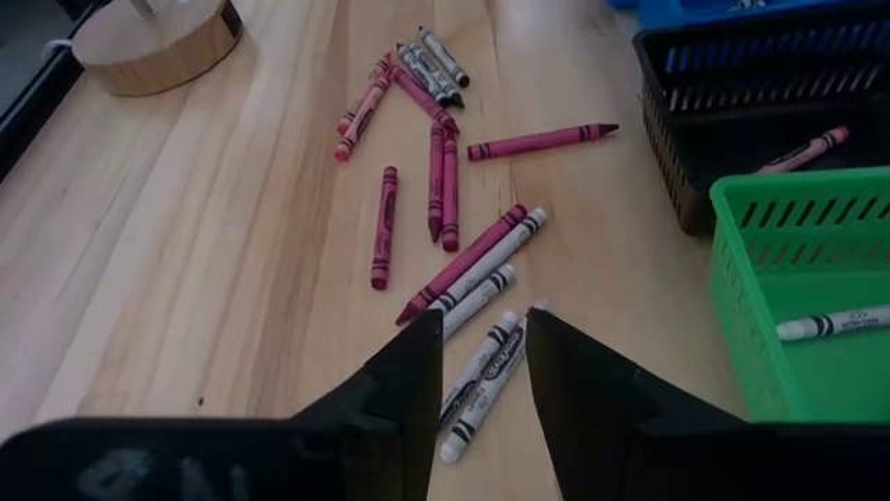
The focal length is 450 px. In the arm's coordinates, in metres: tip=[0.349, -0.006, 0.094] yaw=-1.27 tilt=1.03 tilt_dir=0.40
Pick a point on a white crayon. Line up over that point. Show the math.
White crayon: pixel (498, 334)
Spot straight below the gripper: (511, 446)
Error right in the image: about -0.001 m
Error up in the image: about 0.046 m
Image right, in the arm's axes = (cos(yaw), sin(yaw)) = (cos(-1.27), sin(-1.27)) = (0.296, -0.955)
Image up, in the arm's axes = (-sin(yaw), cos(yaw)) = (0.955, 0.296)
Move = error right * image right + error up * image up = -0.001 * (0.296, -0.955) + 0.046 * (0.955, 0.296) = (0.044, 0.015) m
Target = tip + move = (0.349, -0.006) + (0.044, 0.015) = (0.393, 0.009) m
Distance to move = sqrt(0.044^2 + 0.015^2) = 0.046 m
Lined up before the move (within 0.02 m)? 0.046 >= 0.02, so no
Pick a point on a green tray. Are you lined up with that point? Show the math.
Green tray: pixel (801, 235)
Spot straight below the gripper: (511, 446)
Error right in the image: about 0.129 m
Error up in the image: about 0.070 m
Image right, in the arm's axes = (cos(yaw), sin(yaw)) = (cos(-1.27), sin(-1.27)) = (0.296, -0.955)
Image up, in the arm's axes = (-sin(yaw), cos(yaw)) = (0.955, 0.296)
Move = error right * image right + error up * image up = 0.129 * (0.296, -0.955) + 0.070 * (0.955, 0.296) = (0.105, -0.102) m
Target = tip + move = (0.349, -0.006) + (0.105, -0.102) = (0.454, -0.108) m
Distance to move = sqrt(0.105^2 + (-0.102)^2) = 0.146 m
Lined up (within 0.02 m)? 0.146 >= 0.02, so no
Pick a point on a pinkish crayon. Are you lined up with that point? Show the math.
Pinkish crayon: pixel (586, 132)
Spot straight below the gripper: (511, 446)
Error right in the image: about 0.061 m
Error up in the image: about 0.172 m
Image right, in the arm's axes = (cos(yaw), sin(yaw)) = (cos(-1.27), sin(-1.27)) = (0.296, -0.955)
Image up, in the arm's axes = (-sin(yaw), cos(yaw)) = (0.955, 0.296)
Move = error right * image right + error up * image up = 0.061 * (0.296, -0.955) + 0.172 * (0.955, 0.296) = (0.182, -0.007) m
Target = tip + move = (0.349, -0.006) + (0.182, -0.007) = (0.531, -0.013) m
Distance to move = sqrt(0.182^2 + (-0.007)^2) = 0.182 m
Lined up (within 0.02 m)? 0.182 >= 0.02, so no
